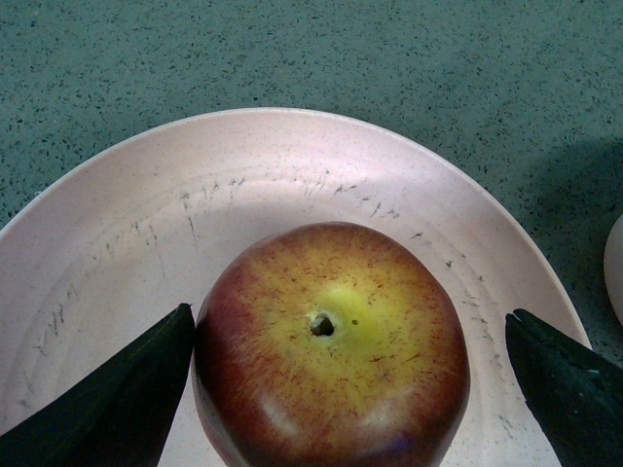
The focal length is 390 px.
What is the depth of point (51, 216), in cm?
14.6
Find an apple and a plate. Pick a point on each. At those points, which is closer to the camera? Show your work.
Apple: pixel (329, 360), depth ≈ 8.3 cm
Plate: pixel (130, 237), depth ≈ 16.3 cm
Comparison: 8.3 < 16.3
Closer to the camera: apple
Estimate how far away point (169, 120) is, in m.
0.20
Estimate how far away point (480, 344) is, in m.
0.16
